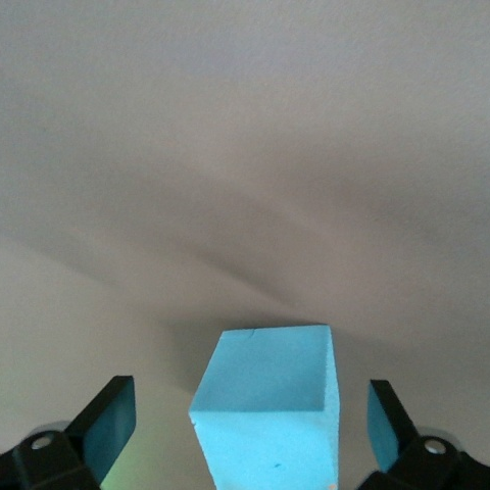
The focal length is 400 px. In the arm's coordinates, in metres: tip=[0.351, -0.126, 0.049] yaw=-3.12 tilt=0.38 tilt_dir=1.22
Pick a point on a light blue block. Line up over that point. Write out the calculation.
Light blue block: pixel (268, 408)
Where the gripper would land: (273, 317)
Offset right in the picture ≈ 0.007 m
Offset up in the picture ≈ -0.009 m
Picture right, in the arm's axes = (cos(yaw), sin(yaw)) = (cos(-3.12), sin(-3.12)) = (-1.000, -0.022)
Picture up, in the arm's axes = (-sin(yaw), cos(yaw)) = (0.022, -1.000)
Move = offset right * picture right + offset up * picture up = 0.007 * (-1.000, -0.022) + (-0.009) * (0.022, -1.000) = (-0.007, 0.009) m
New position = tip + move = (0.351, -0.126) + (-0.007, 0.009) = (0.344, -0.117) m
Distance to move = sqrt((-0.007)^2 + 0.009^2) = 0.011 m
Already lined up (within 0.02 m)? 0.011 < 0.02, so yes
